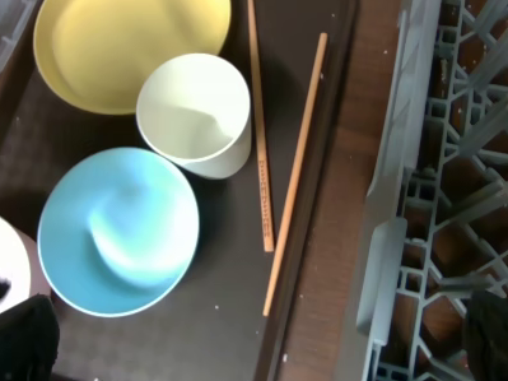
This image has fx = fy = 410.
Give me the side offset to the cup at x=195, y=93, measured from the fingertips.
a) 4.5 centimeters to the right
b) 4.5 centimeters to the left
=> b)
Given the gripper's current pointing direction, how far ahead of the fingertips is the cup at x=195, y=93?
a) 8.1 centimeters
b) 24.1 centimeters
c) 4.7 centimeters
d) 14.0 centimeters
=> b)
am i left of the blue bowl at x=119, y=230
a) Yes
b) No
=> b)
Looking down the gripper's axis, how far ahead of the tips is the blue bowl?
a) 21.8 centimeters
b) 65.5 centimeters
c) 12.5 centimeters
d) 37.7 centimeters
=> a)
